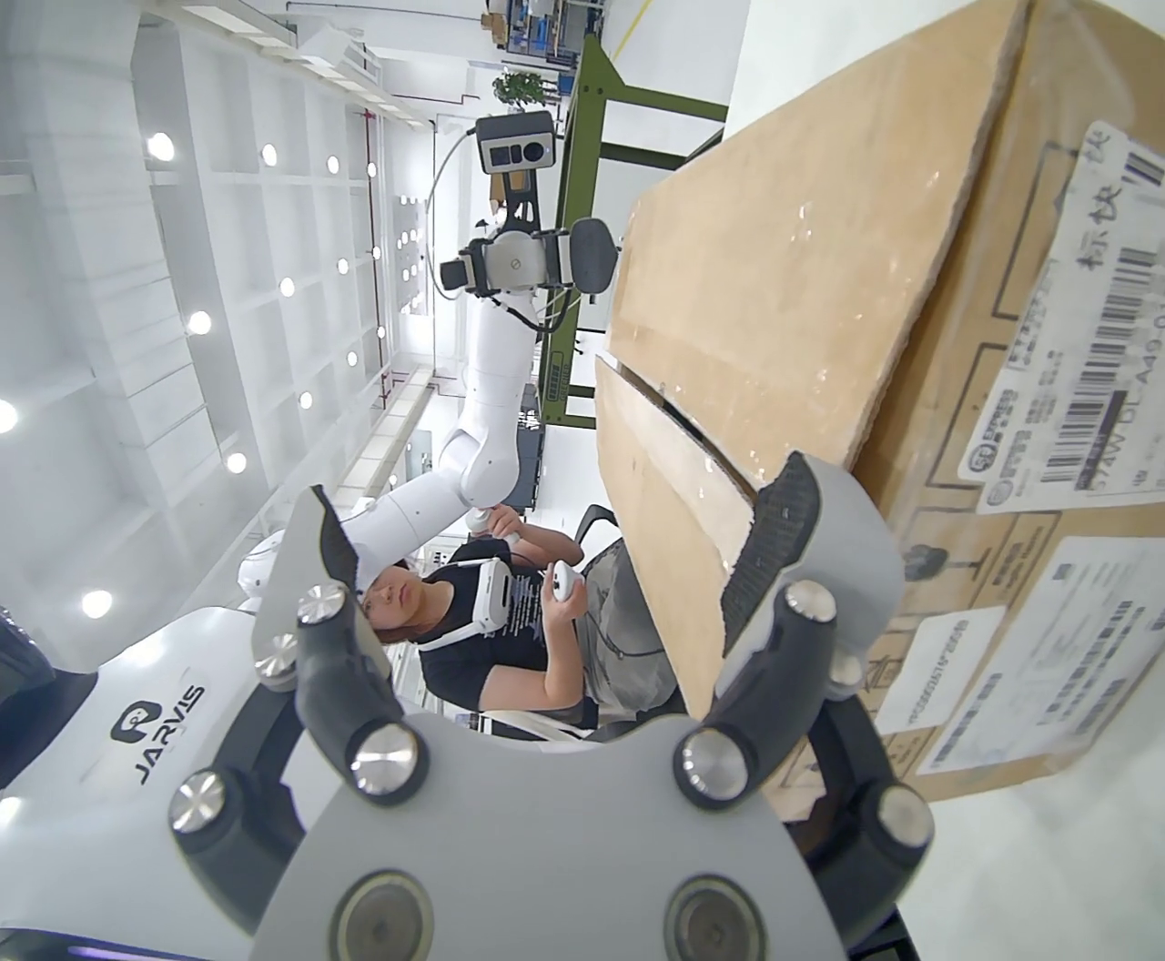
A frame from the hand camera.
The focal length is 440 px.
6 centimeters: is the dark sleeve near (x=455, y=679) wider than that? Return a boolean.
true
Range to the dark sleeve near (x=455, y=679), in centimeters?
about 87.1 centimeters
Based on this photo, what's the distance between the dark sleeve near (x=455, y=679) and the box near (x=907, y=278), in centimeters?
about 96.9 centimeters
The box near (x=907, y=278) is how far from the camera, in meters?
about 0.079 meters
